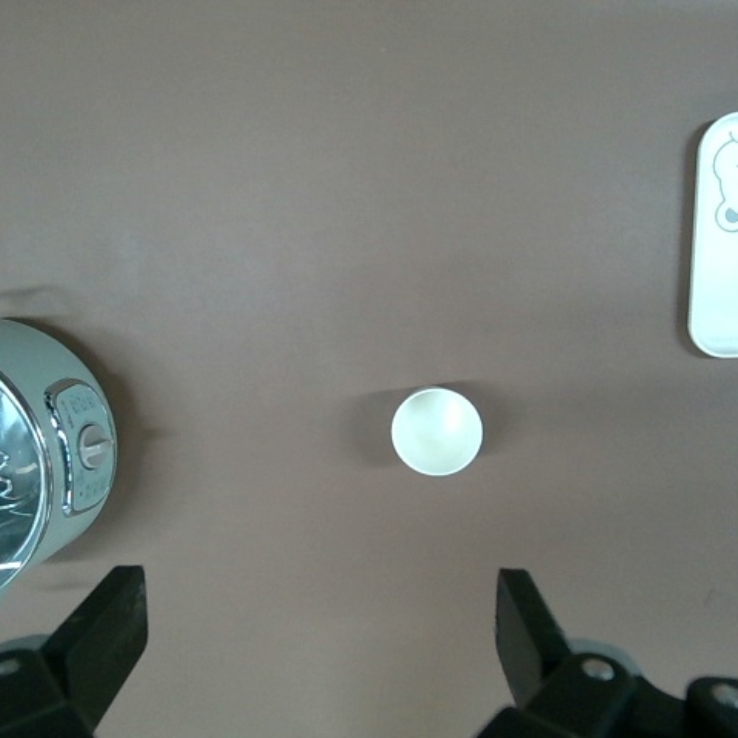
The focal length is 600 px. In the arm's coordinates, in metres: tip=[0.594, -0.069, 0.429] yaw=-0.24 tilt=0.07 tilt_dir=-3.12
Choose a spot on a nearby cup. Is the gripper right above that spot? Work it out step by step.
Nearby cup: pixel (438, 432)
Where the gripper would land: (377, 391)
Gap right in the picture ≈ 0.059 m
Gap up in the picture ≈ -0.039 m
Picture right, in the arm's axes = (cos(yaw), sin(yaw)) = (cos(-0.24), sin(-0.24)) = (0.971, -0.238)
Picture up, in the arm's axes = (-sin(yaw), cos(yaw)) = (0.238, 0.971)
Move = gap right × picture right + gap up × picture up = 0.059 × (0.971, -0.238) + (-0.039) × (0.238, 0.971) = (0.048, -0.052) m
New position = tip + move = (0.594, -0.069) + (0.048, -0.052) = (0.642, -0.121) m
Length of the move = √(0.048² + (-0.052)²) = 0.071 m
Lined up (within 0.02 m)? 0.071 ≥ 0.02, so no
